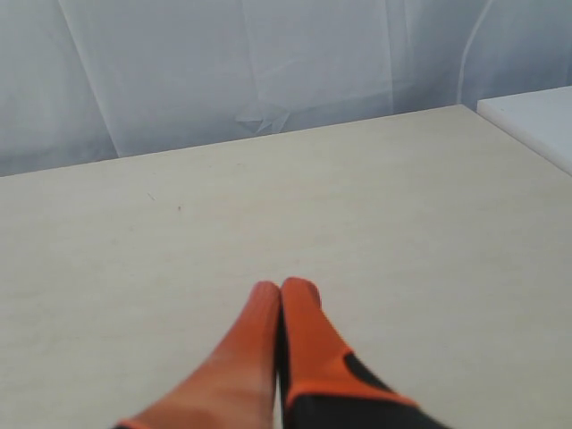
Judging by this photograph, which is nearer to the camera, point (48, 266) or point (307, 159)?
point (48, 266)

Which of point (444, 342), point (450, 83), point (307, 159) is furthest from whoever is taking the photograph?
point (450, 83)

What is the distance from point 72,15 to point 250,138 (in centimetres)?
29.9

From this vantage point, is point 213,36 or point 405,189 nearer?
point 405,189

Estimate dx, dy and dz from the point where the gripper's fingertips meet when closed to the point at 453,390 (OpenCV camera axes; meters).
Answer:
(0.112, 0.095, 0.172)

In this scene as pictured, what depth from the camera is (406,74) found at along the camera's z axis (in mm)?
707

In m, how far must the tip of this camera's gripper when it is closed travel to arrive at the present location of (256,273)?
0.297

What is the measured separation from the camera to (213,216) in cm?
50.8

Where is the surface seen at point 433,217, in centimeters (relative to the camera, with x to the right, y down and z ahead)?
(15.3, 2.1, 45.5)

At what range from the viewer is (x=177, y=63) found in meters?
0.663

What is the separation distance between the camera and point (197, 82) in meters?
0.680

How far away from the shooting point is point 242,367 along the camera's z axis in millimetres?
75

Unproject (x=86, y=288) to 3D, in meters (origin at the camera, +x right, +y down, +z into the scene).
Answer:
(-0.189, 0.087, 0.424)

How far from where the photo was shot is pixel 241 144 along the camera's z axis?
2.204 ft

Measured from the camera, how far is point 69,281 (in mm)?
440

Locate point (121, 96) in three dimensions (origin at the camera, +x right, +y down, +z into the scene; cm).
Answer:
(-25.1, -15.4, 68.2)

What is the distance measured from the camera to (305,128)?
73.4 cm

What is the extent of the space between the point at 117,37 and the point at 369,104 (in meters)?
0.396

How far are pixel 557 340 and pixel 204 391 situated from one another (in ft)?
1.083

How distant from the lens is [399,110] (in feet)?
2.411

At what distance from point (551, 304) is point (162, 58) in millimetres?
577

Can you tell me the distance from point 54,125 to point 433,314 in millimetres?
625

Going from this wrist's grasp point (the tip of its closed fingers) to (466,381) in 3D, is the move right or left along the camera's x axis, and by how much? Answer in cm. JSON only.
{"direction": "right", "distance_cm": 12.1}

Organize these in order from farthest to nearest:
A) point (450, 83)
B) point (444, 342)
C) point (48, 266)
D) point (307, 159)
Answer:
point (450, 83) → point (307, 159) → point (48, 266) → point (444, 342)

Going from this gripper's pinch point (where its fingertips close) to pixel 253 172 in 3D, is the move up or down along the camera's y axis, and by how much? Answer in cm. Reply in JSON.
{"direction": "up", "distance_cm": 6.5}

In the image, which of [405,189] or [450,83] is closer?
[405,189]

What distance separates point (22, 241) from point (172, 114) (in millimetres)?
290
